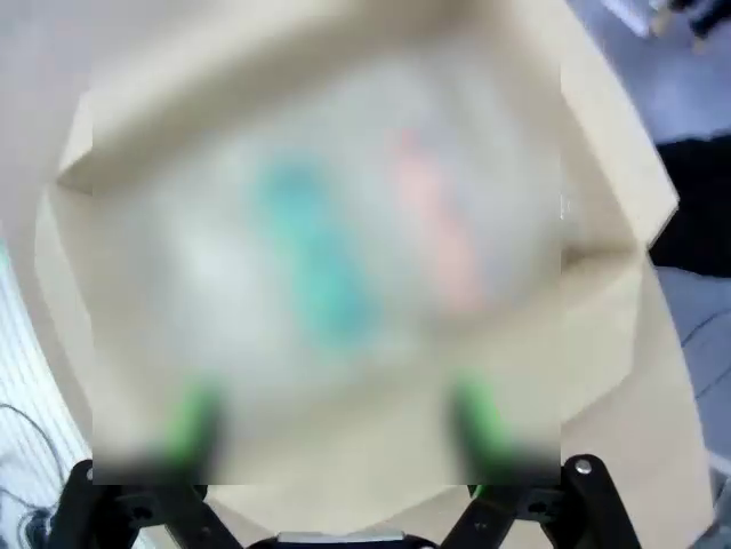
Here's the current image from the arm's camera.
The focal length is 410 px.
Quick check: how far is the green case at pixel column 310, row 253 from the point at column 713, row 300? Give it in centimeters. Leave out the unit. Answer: 166.3
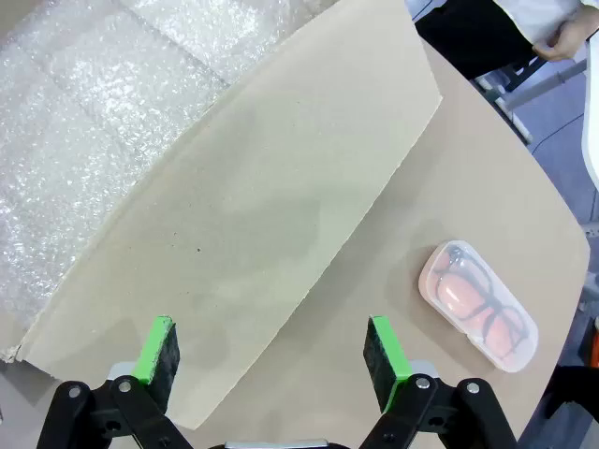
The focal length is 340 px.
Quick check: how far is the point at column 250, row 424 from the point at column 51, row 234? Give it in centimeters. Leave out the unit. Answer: 20.4
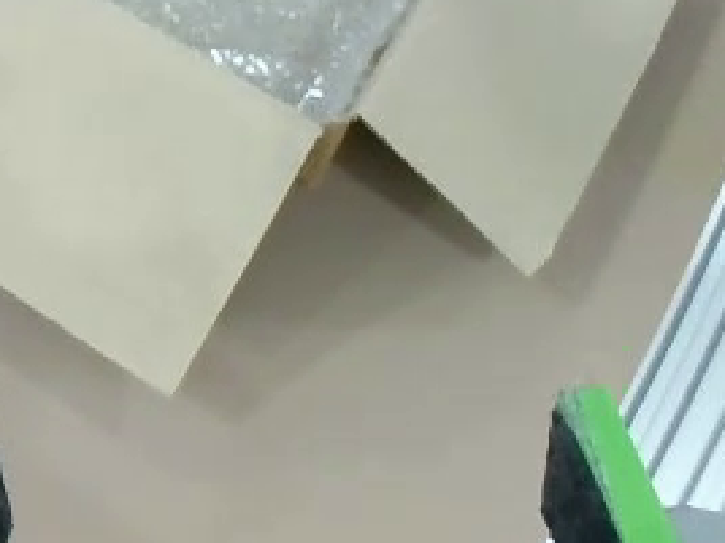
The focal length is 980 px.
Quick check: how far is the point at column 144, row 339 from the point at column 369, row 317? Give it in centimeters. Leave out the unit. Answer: 10.4
